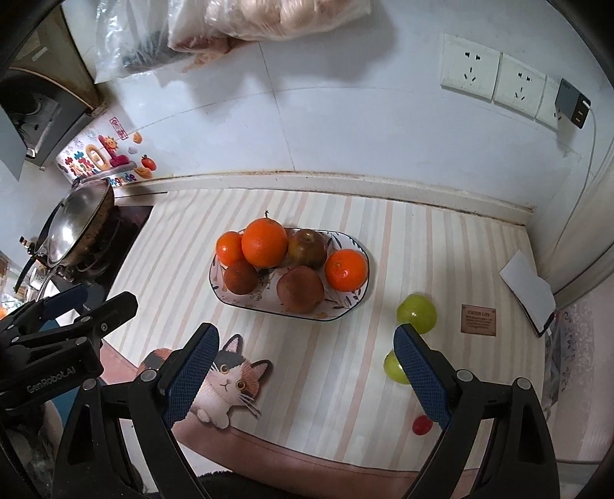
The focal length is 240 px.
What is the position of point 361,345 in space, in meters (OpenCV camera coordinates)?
(0.084, 0.126, 0.332)

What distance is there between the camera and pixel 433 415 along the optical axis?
6.3 cm

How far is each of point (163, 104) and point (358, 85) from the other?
398 millimetres

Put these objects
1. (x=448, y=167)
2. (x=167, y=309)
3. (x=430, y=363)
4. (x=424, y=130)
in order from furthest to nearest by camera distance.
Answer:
(x=167, y=309) → (x=448, y=167) → (x=424, y=130) → (x=430, y=363)

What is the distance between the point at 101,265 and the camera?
501 mm

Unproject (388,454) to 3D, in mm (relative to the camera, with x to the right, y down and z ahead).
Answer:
(119, 275, 238)

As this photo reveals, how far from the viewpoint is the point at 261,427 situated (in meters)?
0.289

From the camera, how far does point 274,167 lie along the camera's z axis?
0.489 metres

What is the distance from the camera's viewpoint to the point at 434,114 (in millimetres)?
281

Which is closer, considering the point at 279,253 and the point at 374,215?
the point at 279,253

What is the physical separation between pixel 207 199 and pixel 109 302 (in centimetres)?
50.1

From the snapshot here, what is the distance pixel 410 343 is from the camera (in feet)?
0.302

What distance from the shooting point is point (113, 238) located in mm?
507

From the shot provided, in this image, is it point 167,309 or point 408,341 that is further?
point 167,309

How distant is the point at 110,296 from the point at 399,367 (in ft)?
2.201

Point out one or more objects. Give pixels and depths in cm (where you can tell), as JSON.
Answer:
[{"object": "white notepad", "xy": [528, 288]}, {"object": "patterned oval plate", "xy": [347, 307], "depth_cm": 34.2}, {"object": "brown card", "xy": [478, 319], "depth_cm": 30.9}]

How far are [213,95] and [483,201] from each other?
56.7 cm

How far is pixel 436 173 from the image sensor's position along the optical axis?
38.1 centimetres
